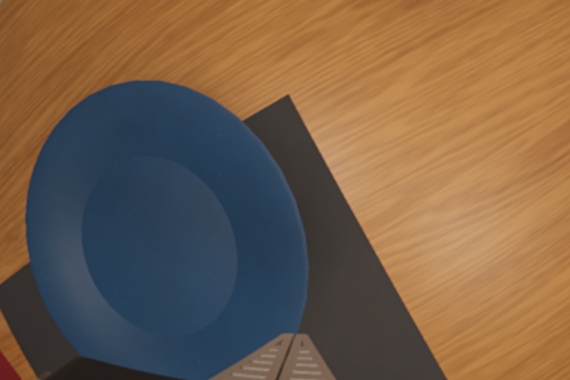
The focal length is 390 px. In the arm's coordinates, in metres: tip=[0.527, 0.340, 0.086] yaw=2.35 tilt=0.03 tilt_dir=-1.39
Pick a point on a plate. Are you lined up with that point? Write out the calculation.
Plate: pixel (164, 233)
Where the gripper would land: (318, 275)
Gap right in the picture ≈ -0.097 m
Gap up in the picture ≈ 0.021 m
Picture right, in the arm's axes = (cos(yaw), sin(yaw)) = (cos(2.35), sin(2.35)) = (-0.703, 0.711)
Picture up, in the arm's axes = (-sin(yaw), cos(yaw)) = (-0.711, -0.703)
Move = gap right · picture right + gap up · picture up = -0.097 · (-0.703, 0.711) + 0.021 · (-0.711, -0.703) = (0.053, -0.084) m
Goal = tip + move = (0.527, 0.340) + (0.053, -0.084) = (0.580, 0.256) m
Distance to move = √(0.053² + (-0.084)²) = 0.099 m
Lined up (within 0.02 m)? 0.099 ≥ 0.02, so no
